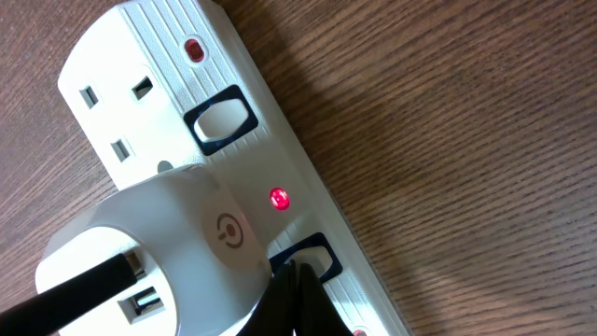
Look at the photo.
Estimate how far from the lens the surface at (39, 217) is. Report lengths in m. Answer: Around 0.172 metres.
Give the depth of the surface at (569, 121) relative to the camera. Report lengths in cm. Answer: I'd say 8.4 centimetres.
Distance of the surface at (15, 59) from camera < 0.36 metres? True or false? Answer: True
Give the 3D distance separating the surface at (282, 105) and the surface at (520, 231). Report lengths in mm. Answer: ~89 millimetres
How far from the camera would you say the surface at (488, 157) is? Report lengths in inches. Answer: It's about 3.7 inches away.
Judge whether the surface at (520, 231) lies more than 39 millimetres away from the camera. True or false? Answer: True
